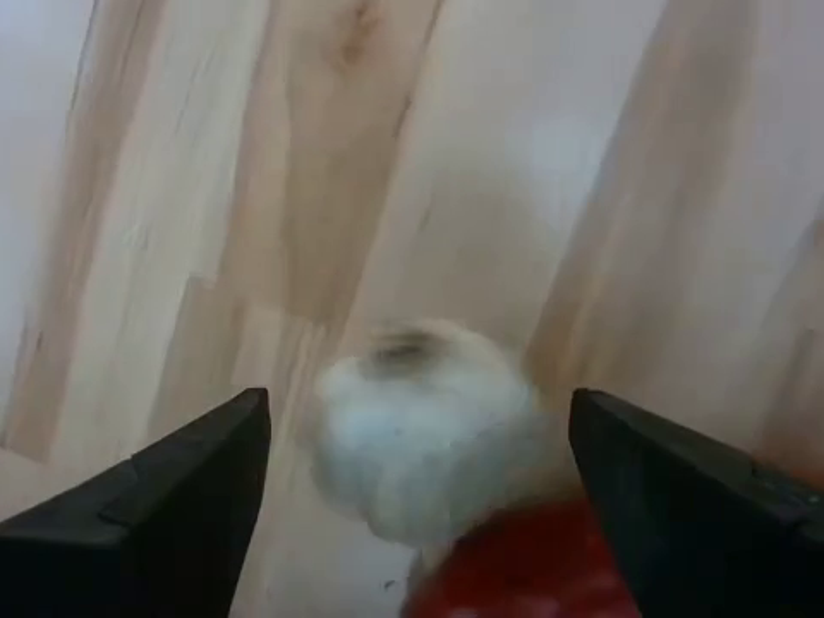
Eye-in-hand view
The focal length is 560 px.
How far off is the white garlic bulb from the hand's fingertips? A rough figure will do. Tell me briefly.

2 centimeters, roughly.

